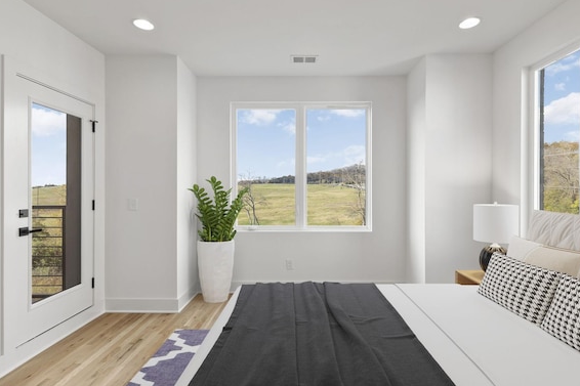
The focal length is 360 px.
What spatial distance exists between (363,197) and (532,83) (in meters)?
2.12

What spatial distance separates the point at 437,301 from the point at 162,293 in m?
2.74

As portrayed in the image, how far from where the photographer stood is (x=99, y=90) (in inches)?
146

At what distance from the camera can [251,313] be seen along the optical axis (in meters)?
2.01

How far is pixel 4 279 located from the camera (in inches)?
99.9

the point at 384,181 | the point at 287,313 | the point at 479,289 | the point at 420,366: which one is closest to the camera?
the point at 420,366

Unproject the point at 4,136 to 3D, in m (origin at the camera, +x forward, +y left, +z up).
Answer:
(2.55, 1.97, 0.39)

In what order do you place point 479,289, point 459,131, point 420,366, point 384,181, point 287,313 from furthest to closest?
point 384,181, point 459,131, point 479,289, point 287,313, point 420,366

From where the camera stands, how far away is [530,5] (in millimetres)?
2757

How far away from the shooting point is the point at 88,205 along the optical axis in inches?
140

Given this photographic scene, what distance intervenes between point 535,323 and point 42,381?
3.01 meters

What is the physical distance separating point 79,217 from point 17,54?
4.75ft

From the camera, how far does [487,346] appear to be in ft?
5.17

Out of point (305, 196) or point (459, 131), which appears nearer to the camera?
point (459, 131)

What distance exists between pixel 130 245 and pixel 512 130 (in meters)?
3.92

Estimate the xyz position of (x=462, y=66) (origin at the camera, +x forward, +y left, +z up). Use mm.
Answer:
(3735, -1780, 1308)

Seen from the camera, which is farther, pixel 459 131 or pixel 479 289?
pixel 459 131

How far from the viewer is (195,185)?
13.2ft

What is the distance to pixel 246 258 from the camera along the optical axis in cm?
449

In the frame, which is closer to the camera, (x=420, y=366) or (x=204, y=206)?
(x=420, y=366)

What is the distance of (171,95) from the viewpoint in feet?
12.4

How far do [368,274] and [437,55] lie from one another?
2585 mm

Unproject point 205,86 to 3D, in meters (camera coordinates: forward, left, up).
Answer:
(4.48, 1.03, 1.30)
